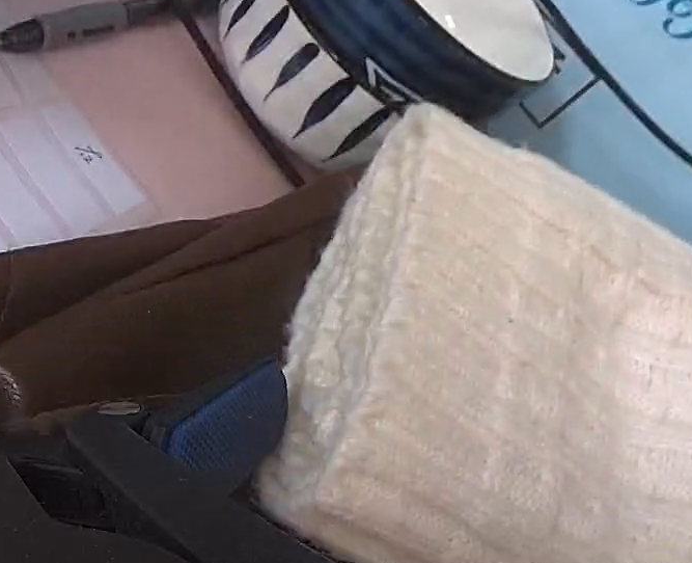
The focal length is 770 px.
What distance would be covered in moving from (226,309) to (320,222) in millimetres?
45

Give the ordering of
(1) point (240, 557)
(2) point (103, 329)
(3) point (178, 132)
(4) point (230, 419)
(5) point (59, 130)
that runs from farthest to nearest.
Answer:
(3) point (178, 132) → (5) point (59, 130) → (2) point (103, 329) → (4) point (230, 419) → (1) point (240, 557)

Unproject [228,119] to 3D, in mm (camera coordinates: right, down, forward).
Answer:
(-42, -55, 267)

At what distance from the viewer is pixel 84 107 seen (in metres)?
0.219

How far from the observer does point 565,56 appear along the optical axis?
0.314 metres

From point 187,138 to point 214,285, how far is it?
0.084m

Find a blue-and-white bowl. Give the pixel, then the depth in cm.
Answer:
[383,8], 22.9 cm

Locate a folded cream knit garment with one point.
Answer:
(538,351)

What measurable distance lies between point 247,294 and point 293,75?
94 mm

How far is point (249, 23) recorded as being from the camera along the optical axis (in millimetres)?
254

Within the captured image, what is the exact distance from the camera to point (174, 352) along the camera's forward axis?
171 millimetres

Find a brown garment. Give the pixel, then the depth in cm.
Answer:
(144,289), 17.1 cm

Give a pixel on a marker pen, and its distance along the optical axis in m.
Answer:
(103, 24), 0.234 m

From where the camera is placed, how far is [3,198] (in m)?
0.180

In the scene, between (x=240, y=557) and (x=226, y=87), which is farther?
(x=226, y=87)

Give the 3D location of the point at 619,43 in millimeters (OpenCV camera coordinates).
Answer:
(114, -101, 302)

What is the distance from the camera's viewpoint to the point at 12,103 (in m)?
0.197

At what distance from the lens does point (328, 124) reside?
0.832 feet

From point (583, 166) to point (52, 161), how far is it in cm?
22.8

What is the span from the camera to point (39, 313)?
159 millimetres
